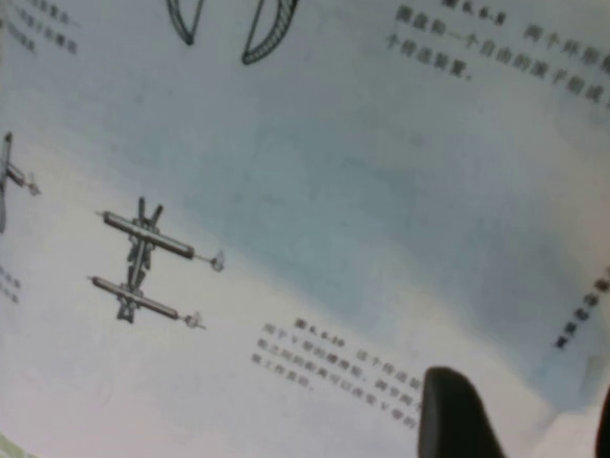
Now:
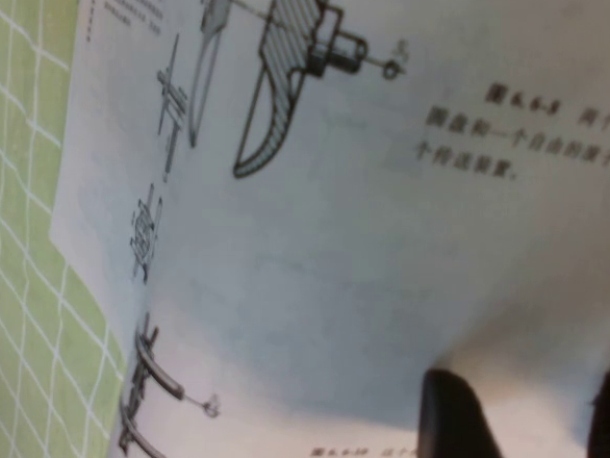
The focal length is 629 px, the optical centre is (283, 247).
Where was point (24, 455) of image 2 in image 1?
out of view
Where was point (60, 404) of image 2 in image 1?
out of view
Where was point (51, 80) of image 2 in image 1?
out of view
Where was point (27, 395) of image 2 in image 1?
out of view
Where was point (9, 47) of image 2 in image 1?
out of view
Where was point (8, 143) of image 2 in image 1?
out of view
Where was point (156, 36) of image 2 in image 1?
out of view
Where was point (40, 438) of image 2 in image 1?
out of view
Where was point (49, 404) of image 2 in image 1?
out of view
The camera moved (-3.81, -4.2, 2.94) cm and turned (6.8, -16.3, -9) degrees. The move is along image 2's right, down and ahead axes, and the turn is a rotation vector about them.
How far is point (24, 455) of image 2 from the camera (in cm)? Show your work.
Same point in image 1: out of view, so can't triangulate
Depth ≈ 41.9 cm
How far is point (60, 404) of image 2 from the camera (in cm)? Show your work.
Same point in image 1: out of view, so can't triangulate
Depth ≈ 36.2 cm
